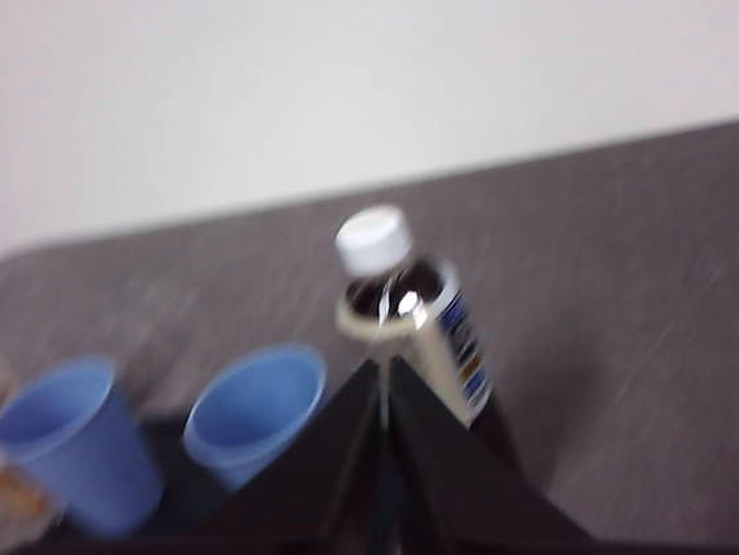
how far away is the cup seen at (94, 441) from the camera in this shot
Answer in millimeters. 381 millimeters.
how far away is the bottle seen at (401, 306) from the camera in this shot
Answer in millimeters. 265 millimeters.
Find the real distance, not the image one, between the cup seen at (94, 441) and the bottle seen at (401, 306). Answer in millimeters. 244 millimeters.
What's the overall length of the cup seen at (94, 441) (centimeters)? 12.5 centimeters.
